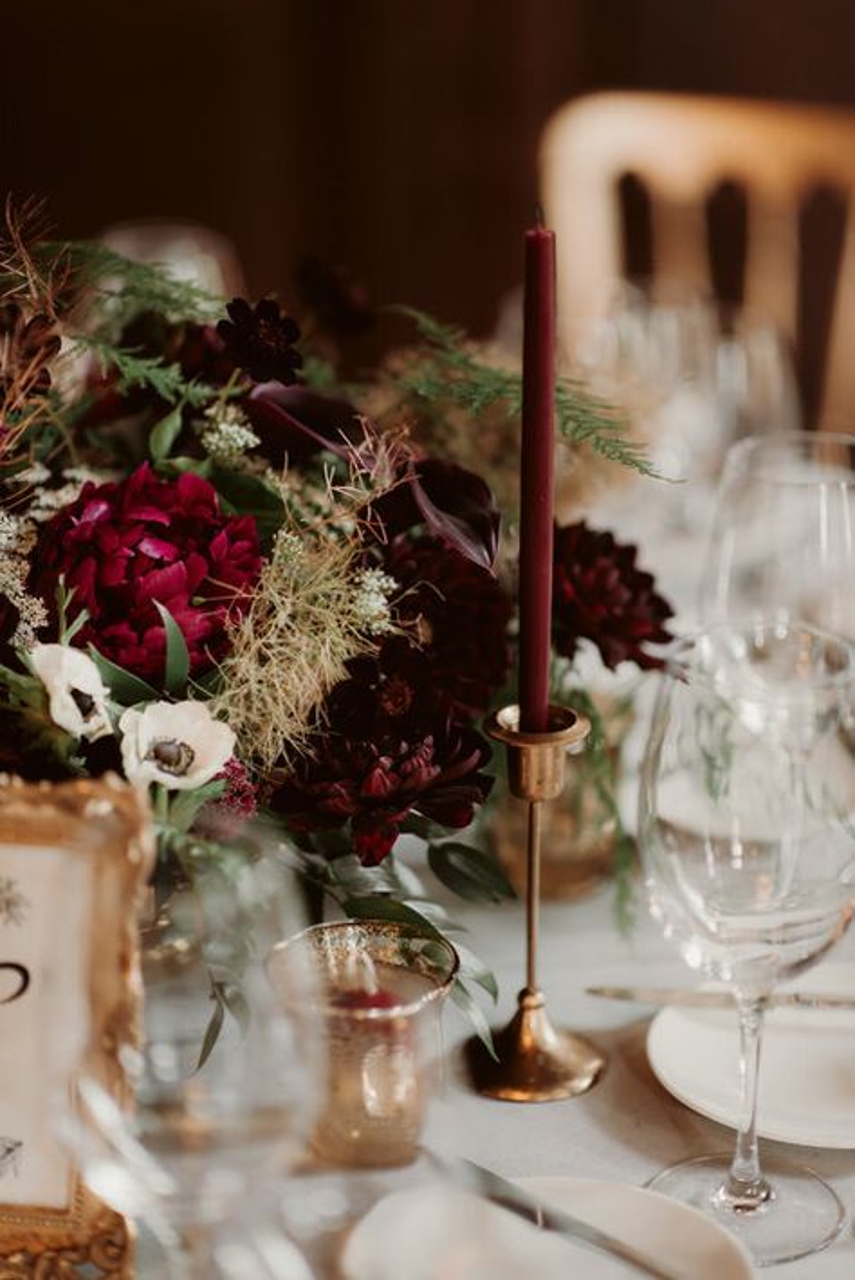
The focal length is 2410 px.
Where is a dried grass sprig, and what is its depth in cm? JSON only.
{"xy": [303, 615], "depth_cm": 105.2}
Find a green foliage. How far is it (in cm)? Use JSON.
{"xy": [507, 393], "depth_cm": 121.3}
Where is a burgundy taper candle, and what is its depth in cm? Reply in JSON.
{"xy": [536, 476], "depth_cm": 105.5}
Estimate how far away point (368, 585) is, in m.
1.059
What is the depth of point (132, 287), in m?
1.244
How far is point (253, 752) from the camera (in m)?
1.053
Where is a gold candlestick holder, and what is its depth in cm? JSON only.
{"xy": [531, 1026], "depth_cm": 112.4}
